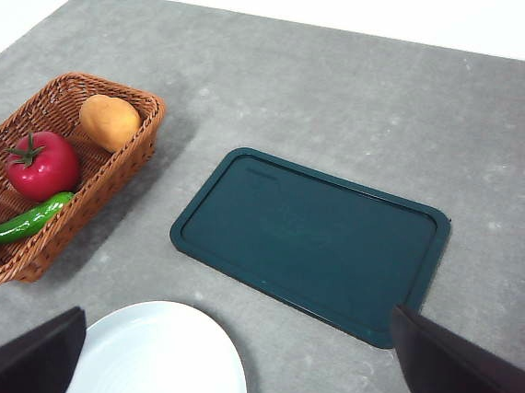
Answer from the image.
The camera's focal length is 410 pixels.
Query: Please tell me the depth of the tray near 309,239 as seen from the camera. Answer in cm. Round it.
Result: 44cm
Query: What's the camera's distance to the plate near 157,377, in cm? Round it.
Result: 38cm
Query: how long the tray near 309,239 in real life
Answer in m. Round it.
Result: 0.27m
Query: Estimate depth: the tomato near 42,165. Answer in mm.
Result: 481mm
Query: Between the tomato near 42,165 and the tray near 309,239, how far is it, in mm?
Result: 314mm
